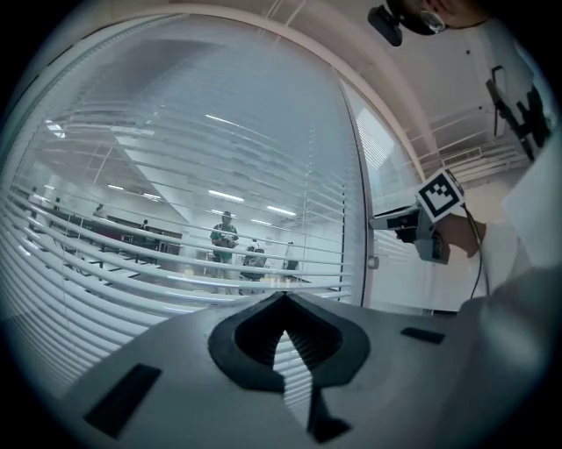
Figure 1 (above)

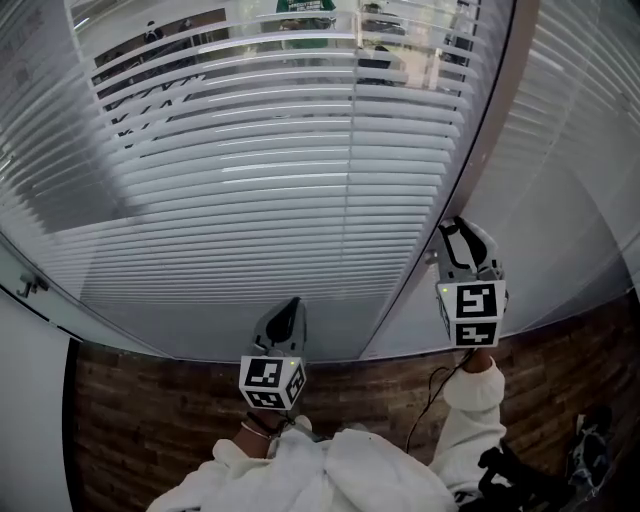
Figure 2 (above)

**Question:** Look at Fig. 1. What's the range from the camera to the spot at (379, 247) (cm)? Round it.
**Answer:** ~33 cm

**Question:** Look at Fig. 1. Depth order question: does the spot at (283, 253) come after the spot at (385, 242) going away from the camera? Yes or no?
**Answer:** No

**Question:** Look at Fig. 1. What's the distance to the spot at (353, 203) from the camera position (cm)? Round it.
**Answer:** ~30 cm

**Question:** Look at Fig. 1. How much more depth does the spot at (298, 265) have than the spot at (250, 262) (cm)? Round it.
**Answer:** ~3 cm

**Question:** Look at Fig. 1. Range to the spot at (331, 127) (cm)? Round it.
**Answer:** ~33 cm

